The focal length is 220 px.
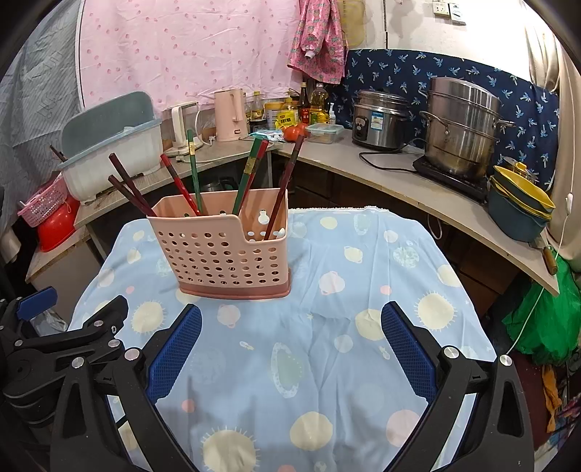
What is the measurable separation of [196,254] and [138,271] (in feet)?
0.669

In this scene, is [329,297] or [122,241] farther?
[122,241]

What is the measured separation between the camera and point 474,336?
0.232 metres

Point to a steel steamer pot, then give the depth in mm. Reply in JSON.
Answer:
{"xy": [461, 127], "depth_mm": 466}

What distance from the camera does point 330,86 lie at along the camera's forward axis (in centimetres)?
113.8

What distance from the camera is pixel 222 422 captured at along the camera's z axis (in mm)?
187

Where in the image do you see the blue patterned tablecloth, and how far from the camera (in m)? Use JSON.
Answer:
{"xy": [327, 363], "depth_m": 0.247}

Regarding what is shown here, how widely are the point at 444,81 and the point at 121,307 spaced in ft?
2.849

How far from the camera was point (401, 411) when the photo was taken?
184 millimetres

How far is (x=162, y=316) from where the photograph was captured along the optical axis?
300 mm

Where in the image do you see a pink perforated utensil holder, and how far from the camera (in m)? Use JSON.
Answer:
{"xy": [222, 251], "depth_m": 0.276}

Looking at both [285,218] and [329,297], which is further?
[329,297]

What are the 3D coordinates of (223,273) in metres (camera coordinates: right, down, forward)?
(-0.095, 0.040, 0.302)

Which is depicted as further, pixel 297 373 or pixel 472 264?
pixel 472 264

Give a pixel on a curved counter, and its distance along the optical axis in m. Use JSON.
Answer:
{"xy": [399, 174], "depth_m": 0.656}

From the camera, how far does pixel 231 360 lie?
25.3 centimetres

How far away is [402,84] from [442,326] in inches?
43.58

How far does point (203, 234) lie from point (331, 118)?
3.706ft

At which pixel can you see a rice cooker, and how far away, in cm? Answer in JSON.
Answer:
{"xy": [380, 120], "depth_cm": 76.6}

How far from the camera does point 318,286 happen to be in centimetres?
34.5

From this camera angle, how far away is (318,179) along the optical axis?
0.915 meters

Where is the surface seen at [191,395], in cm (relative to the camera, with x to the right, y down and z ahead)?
(-12.3, 18.5, 21.0)
